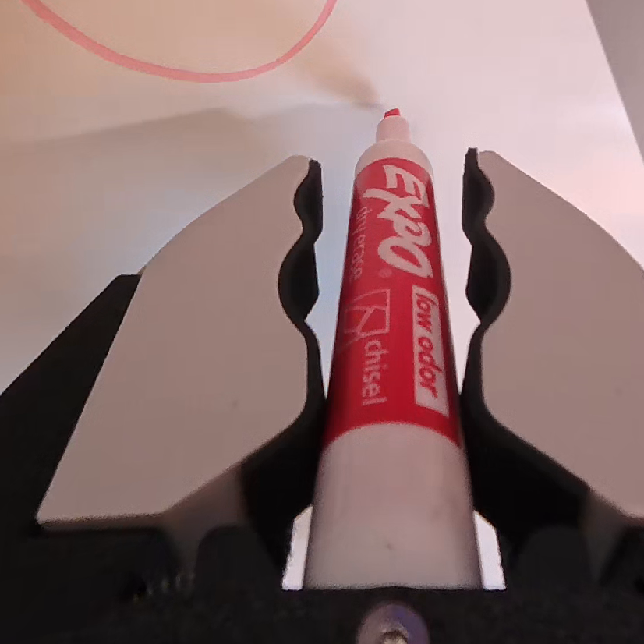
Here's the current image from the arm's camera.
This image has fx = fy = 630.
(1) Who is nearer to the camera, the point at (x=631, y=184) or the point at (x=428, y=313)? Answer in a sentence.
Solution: The point at (x=428, y=313) is closest.
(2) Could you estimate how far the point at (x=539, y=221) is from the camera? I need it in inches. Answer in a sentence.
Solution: It's 4.0 in away.
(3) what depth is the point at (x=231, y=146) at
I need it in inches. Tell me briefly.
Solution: 6.5 in.
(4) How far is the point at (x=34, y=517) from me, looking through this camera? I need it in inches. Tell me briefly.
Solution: Close to 2.8 in.
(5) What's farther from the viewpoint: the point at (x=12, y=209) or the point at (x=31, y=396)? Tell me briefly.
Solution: The point at (x=12, y=209), by depth.
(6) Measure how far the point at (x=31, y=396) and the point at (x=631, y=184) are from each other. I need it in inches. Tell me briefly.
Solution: About 6.0 in apart.
